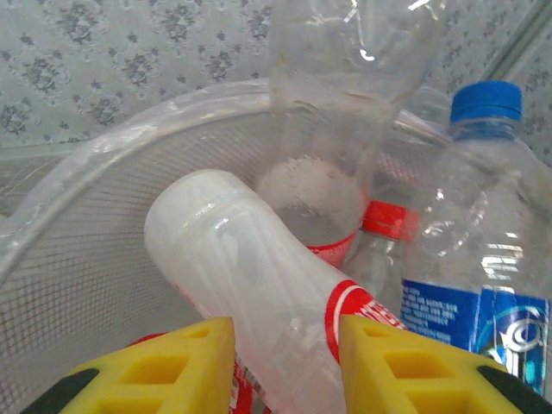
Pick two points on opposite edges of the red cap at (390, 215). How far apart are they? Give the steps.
Physical span ~ 2.0 cm
Edges: (385, 236), (394, 204)
Span in the image = sqrt((394 - 385)**2 + (236 - 204)**2) = 33 px
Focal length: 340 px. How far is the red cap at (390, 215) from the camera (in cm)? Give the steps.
Distance from the camera = focal length * physical span / span in the image = 340 * 2.0 / 33 = 20.6 cm
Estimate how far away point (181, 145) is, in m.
0.163
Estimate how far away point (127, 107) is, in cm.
50.8
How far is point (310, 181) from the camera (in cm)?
18.5
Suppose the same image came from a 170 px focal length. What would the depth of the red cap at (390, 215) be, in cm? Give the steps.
Distance from the camera = focal length * physical span / span in the image = 170 * 2.0 / 33 = 10.3 cm
